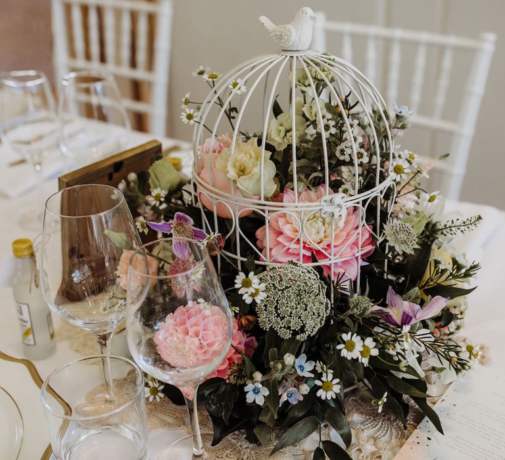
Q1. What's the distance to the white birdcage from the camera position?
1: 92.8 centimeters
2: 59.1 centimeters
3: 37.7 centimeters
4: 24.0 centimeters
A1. 1

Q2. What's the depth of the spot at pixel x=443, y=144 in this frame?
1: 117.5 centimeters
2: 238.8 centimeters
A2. 2

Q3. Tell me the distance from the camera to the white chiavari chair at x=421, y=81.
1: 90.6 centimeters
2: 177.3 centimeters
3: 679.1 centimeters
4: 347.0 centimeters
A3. 2

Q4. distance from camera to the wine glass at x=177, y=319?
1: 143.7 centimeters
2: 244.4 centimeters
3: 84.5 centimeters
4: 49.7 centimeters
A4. 3

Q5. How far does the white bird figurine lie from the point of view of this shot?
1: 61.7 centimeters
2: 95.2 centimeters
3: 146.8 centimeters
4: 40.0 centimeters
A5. 2

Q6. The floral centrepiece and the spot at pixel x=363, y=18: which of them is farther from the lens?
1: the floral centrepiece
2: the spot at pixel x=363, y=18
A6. 2

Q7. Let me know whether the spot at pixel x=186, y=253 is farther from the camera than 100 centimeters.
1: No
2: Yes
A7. 1

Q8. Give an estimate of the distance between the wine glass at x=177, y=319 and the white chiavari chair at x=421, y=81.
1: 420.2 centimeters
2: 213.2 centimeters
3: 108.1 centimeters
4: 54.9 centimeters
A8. 3

